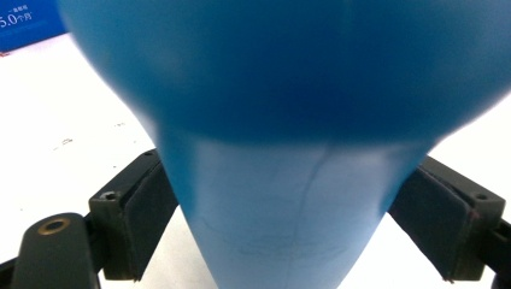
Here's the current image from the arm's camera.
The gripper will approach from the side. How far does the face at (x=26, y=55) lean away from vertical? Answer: 90°
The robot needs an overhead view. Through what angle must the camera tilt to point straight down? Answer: 39°
